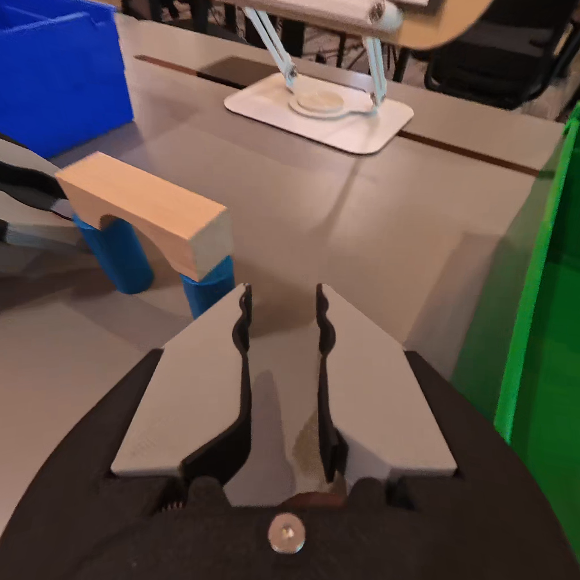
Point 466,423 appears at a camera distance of 7.0 centimetres.
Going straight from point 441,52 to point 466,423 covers 200.9 centimetres.
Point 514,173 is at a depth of 37.4 centimetres.
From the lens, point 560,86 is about 285.8 centimetres away.
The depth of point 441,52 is 159.3 centimetres.
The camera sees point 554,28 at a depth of 137.3 centimetres.
